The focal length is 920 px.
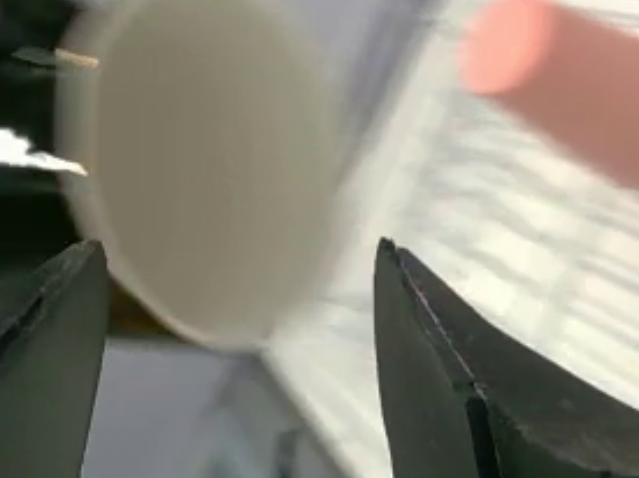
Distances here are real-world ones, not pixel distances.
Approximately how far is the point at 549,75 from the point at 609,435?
1.369ft

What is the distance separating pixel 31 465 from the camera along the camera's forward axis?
0.11m

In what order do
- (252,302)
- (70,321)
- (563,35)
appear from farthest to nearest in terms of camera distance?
(563,35) → (252,302) → (70,321)

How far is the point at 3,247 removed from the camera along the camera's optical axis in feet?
0.77

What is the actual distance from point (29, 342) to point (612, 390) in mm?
512

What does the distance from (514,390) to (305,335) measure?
0.77 metres

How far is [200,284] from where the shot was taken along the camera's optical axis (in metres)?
0.21

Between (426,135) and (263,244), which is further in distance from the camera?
(426,135)

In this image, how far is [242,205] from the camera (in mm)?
218

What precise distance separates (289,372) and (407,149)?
23.6 cm

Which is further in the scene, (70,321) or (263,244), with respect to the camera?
(263,244)

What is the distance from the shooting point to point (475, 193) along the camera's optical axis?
71.4cm

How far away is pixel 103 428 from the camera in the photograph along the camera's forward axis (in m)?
0.91

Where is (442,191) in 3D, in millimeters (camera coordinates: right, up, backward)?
(99, 40, -750)

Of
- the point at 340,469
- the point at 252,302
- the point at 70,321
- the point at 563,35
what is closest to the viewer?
the point at 70,321

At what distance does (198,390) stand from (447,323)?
84.9 centimetres

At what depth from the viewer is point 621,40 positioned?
0.49 m

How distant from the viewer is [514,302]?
2.132 ft

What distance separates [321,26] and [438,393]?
0.76 metres

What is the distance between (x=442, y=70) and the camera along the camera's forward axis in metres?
0.79

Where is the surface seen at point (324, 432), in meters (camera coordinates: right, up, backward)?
(0.003, -0.163, -0.793)

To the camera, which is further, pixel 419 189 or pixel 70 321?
pixel 419 189

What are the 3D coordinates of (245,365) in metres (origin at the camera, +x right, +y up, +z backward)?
(-0.075, -0.125, -0.928)
